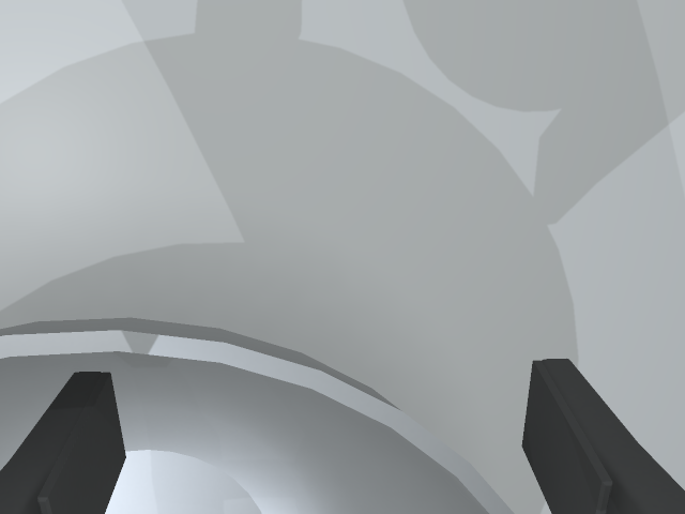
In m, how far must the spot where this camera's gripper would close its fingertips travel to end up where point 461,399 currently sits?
0.069

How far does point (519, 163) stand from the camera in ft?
0.546

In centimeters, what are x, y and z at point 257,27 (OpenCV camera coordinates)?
(-2.0, -5.3, 14.8)

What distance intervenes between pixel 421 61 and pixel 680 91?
0.070 m

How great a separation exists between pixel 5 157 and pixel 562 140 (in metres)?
0.134

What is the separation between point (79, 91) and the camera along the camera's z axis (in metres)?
0.143

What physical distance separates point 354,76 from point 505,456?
0.362 ft

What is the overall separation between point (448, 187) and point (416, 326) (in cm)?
3.6

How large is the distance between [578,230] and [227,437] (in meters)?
0.105

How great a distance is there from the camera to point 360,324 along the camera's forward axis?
166 mm

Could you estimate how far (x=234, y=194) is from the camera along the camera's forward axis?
0.504 feet

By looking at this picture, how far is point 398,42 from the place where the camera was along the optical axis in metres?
0.155

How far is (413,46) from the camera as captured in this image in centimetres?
15.6

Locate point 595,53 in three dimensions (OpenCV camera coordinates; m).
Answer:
(0.064, -0.051, 0.165)

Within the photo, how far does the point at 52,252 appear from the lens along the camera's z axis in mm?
148

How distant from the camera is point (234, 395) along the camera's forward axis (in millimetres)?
146

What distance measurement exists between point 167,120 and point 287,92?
1.12 inches

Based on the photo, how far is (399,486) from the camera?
0.141m

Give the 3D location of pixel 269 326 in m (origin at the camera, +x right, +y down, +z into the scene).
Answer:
(-0.018, 0.017, 0.161)
